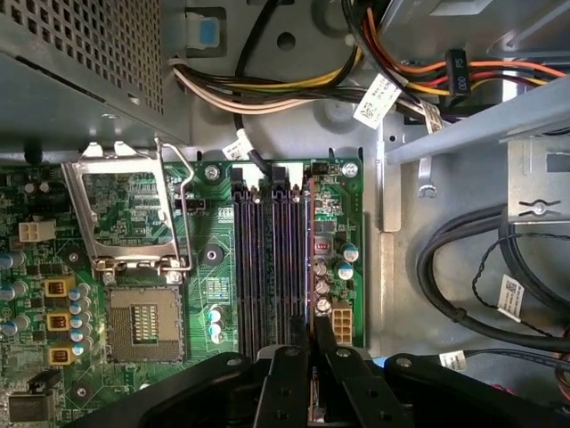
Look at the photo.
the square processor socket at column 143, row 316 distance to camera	18.9 cm
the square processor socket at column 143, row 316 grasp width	4.0 cm
